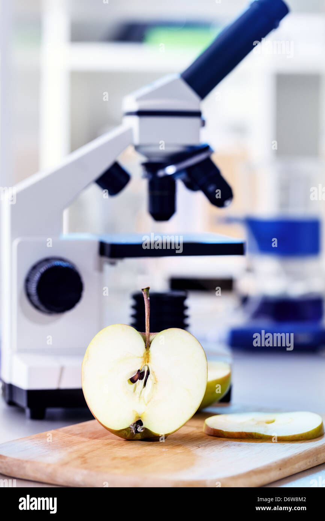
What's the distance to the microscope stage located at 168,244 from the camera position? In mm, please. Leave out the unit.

709

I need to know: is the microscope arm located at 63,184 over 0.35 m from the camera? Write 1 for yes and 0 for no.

1

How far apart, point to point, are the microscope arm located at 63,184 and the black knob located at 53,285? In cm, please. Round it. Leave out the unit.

7

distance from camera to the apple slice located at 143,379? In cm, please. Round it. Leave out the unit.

63

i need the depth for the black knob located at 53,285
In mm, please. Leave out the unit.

690

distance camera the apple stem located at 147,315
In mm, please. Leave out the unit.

639

